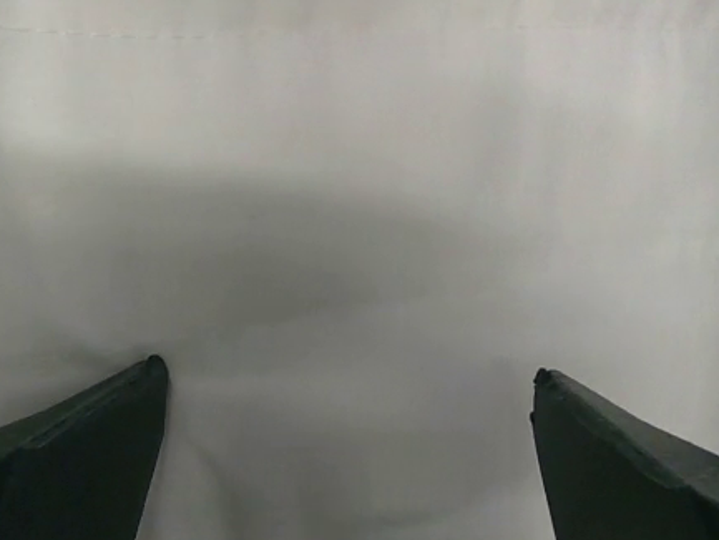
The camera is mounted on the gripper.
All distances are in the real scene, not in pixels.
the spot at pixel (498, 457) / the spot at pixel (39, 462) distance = 11.2 centimeters
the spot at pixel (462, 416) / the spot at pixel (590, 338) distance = 4.3 centimeters
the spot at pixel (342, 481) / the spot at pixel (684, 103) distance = 13.3 centimeters
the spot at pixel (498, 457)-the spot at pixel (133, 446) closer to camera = The spot at pixel (133, 446)
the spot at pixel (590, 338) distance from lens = 17.4 centimeters
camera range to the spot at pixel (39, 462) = 9.4 centimeters
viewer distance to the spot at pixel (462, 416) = 16.0 centimeters
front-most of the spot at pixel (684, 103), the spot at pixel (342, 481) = The spot at pixel (342, 481)
